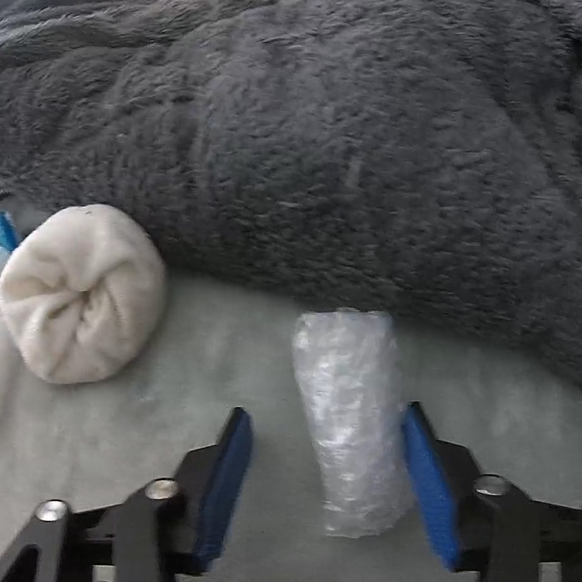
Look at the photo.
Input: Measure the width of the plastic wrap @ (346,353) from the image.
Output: That'd be about 1.0 in.
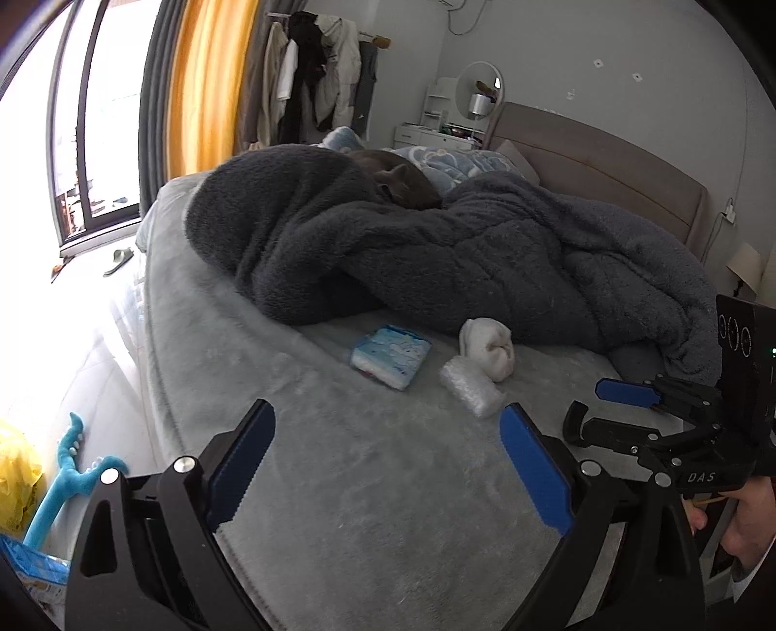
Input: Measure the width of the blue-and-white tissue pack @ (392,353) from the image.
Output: That'd be about 2.5 in.
